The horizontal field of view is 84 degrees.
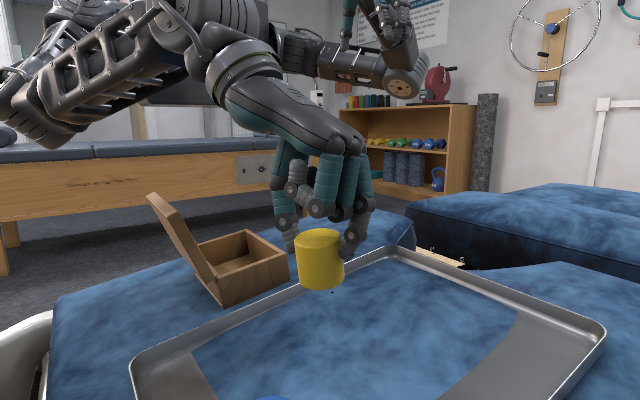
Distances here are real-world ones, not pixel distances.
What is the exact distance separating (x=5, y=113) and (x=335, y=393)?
1.730 ft

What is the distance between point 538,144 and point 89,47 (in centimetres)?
289.8

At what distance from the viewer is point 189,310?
368mm

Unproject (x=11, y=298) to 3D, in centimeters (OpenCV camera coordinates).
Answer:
(-125.6, 40.1, 143.7)

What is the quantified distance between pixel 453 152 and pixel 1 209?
9.101 ft

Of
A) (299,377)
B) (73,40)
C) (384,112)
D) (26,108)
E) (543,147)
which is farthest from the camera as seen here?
(384,112)

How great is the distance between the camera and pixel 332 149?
244 millimetres

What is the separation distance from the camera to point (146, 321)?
14.17 inches

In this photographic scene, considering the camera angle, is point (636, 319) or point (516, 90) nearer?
point (636, 319)

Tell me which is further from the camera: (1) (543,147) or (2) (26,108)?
(1) (543,147)

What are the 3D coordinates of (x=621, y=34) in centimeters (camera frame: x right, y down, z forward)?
(181.8, -99.8, 212.8)

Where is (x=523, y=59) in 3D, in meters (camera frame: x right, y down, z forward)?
(1.497, -1.033, 2.596)

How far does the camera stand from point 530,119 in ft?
8.560

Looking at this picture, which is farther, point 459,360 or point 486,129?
point 486,129

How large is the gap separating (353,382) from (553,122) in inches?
111.91

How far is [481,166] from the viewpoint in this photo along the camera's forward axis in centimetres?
278.0

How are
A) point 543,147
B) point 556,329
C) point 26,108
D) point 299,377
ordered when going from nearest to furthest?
point 299,377, point 556,329, point 26,108, point 543,147

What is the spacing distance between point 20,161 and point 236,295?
1758 millimetres

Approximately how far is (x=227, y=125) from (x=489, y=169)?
8.732 ft

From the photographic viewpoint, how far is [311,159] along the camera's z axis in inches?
97.27

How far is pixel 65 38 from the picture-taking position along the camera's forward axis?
2.036 feet

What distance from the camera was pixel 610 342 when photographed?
10.67 inches

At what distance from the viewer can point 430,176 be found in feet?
11.180
